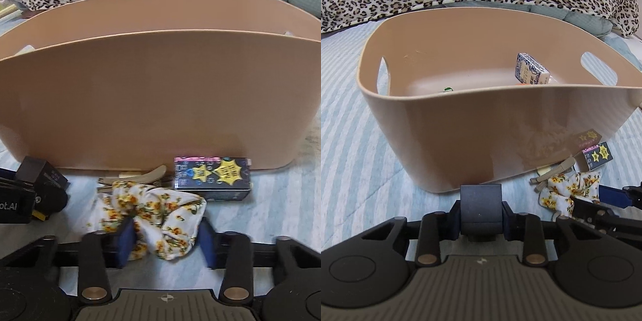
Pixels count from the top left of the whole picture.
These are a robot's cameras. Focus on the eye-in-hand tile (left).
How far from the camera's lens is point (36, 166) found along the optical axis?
0.507 ft

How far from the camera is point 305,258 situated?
73 millimetres

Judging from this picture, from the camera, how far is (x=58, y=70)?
0.380ft

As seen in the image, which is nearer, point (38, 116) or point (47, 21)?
point (38, 116)

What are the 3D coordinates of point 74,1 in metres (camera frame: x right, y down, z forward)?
(-0.281, -0.515, 0.619)

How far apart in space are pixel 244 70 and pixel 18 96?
13.5 cm

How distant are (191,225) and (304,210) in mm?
95

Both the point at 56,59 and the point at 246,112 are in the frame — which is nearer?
the point at 56,59

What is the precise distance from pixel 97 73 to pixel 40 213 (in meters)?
0.106

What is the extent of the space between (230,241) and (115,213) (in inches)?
2.69

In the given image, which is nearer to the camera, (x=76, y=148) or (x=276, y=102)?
(x=276, y=102)

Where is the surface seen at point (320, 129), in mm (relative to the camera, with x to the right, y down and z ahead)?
(162, -33, 205)

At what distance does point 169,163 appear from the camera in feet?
0.564

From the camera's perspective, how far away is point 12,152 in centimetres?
18.7

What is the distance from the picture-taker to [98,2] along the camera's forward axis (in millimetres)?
246

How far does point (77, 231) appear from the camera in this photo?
16.1cm

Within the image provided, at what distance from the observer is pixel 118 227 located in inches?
4.40
